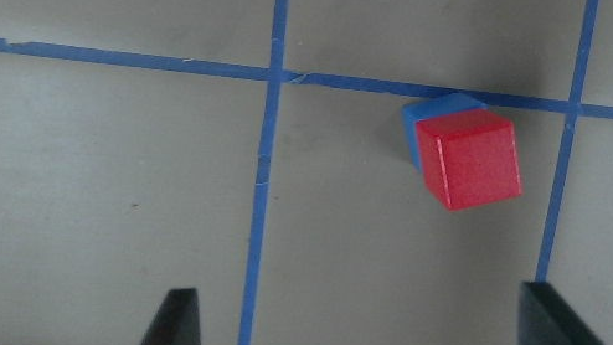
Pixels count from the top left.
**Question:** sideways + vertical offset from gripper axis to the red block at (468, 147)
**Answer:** right by 8.2 cm, then up by 0.4 cm

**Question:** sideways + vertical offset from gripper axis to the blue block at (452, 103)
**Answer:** right by 8.8 cm, then up by 2.3 cm

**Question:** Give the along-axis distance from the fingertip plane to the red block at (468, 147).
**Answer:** 19.3 cm

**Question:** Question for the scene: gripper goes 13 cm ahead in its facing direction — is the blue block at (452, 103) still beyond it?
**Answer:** yes

